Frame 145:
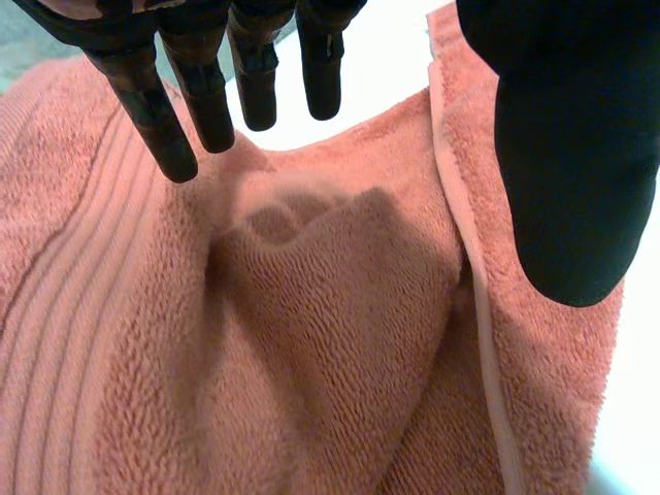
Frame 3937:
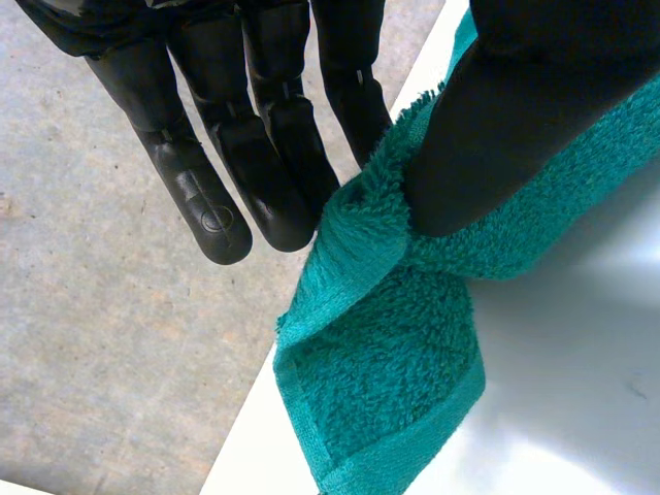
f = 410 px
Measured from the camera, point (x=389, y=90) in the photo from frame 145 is three hundred sixty millimetres away.
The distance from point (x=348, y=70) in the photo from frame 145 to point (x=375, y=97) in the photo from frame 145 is ninety-five millimetres.
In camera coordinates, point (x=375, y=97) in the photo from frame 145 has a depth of three hundred sixty-six millimetres.
